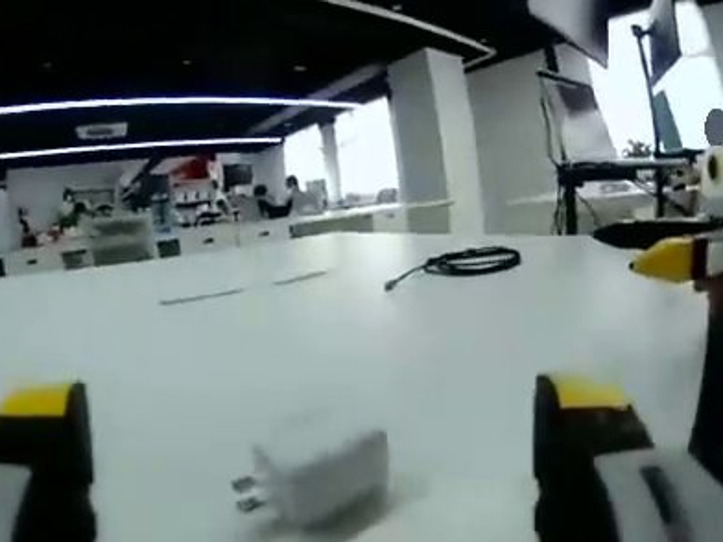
Measure how much further back the spot at 126,131 is relative to the spot at 152,382. Roughly is fine.
=> That's about 16 feet.
Measure how much further back the spot at 96,187 is relative to the spot at 360,375. Roughly is fine.
=> That's about 16 feet.
Measure how much further back the spot at 87,225 is relative to the spot at 130,465. Roughly is fine.
=> That's about 5 feet.
What depth does the camera see the spot at 118,150 at? Roughly is fine.
=> 18 feet from the camera.
How far does the spot at 130,465 sit from the spot at 118,150? Roughly is fine.
=> 22 feet
